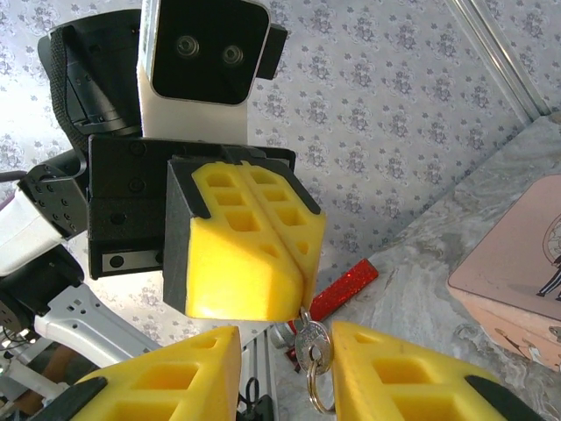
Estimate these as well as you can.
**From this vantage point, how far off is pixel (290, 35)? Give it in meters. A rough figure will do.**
0.66 m

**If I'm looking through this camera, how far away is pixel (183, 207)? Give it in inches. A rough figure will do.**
4 in

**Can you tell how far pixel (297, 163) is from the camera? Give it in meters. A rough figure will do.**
0.71 m

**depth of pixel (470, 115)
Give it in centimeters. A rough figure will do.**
72 cm

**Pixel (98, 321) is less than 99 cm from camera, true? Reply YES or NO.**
YES

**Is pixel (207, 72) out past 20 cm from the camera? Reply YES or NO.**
NO

